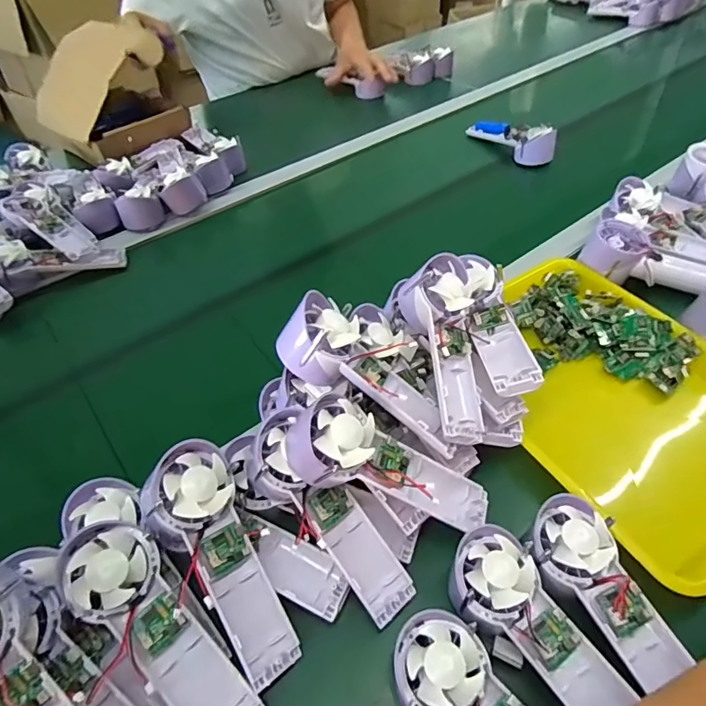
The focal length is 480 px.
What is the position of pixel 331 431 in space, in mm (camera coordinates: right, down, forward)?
(-16, 56, 345)

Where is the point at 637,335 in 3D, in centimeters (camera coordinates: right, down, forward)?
(29.8, -1.8, 50.2)

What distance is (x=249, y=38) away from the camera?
1.031 metres

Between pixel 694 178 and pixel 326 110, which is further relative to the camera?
pixel 326 110

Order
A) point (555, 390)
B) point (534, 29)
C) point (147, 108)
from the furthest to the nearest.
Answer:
point (534, 29), point (147, 108), point (555, 390)

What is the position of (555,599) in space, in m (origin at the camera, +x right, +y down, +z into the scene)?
(0.147, 0.179, 0.349)

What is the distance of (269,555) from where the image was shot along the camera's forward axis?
38.0 cm

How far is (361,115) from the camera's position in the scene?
3.491 feet

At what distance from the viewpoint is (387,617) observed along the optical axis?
35.4 cm

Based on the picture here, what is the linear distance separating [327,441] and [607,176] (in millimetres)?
1870

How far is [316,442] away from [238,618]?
135 millimetres

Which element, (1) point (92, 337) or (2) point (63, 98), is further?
(2) point (63, 98)

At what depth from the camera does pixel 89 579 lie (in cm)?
31.6

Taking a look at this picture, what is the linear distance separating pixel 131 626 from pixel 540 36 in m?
1.838

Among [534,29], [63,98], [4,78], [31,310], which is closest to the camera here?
[31,310]

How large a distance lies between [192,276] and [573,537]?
0.695 m

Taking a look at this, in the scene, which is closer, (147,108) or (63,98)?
(63,98)

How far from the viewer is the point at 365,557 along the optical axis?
1.240 feet

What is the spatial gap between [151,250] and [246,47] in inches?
22.51

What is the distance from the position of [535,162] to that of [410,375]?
0.545 meters

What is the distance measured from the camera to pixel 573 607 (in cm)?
34.5

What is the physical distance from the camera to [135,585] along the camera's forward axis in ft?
1.092

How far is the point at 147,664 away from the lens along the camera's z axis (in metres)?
0.317
